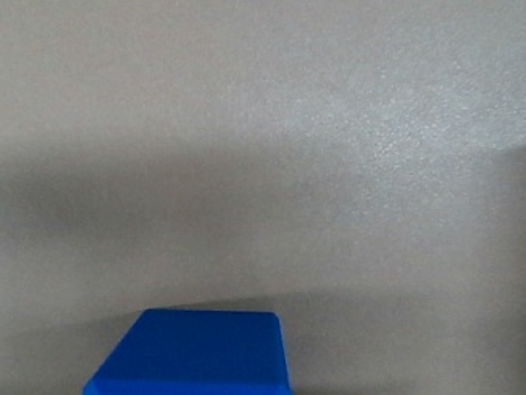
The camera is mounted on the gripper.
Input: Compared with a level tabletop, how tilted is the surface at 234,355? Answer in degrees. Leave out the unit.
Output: 90
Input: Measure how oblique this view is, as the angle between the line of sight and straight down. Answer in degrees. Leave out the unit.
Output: 2
